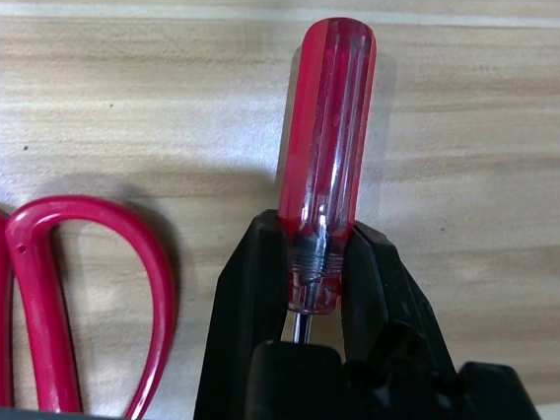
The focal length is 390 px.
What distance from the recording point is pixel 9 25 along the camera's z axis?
0.116 metres

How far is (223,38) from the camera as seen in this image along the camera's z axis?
0.118 m

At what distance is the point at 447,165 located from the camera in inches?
4.62

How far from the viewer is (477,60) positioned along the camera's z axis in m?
0.119

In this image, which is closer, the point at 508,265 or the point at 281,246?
the point at 281,246

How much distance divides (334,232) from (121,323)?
0.223 feet

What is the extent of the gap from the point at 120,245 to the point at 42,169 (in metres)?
0.031

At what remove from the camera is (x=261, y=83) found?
0.117 metres

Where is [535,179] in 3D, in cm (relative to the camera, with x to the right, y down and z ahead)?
(7.9, -0.9, 11.8)

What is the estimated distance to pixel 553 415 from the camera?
115 mm

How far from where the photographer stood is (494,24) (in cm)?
12.0

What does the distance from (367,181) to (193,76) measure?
0.199ft

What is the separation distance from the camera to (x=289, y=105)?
4.62 inches

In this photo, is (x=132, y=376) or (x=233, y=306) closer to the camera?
(x=233, y=306)

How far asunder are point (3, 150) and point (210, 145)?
0.060 metres

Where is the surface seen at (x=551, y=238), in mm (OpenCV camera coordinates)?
(83, 9, 117)

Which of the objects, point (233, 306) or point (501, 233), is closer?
point (233, 306)

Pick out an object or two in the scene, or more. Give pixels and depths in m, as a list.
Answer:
- red-handled screwdriver (327,148): 0.103 m
- red-handled scissors (47,311): 0.112 m
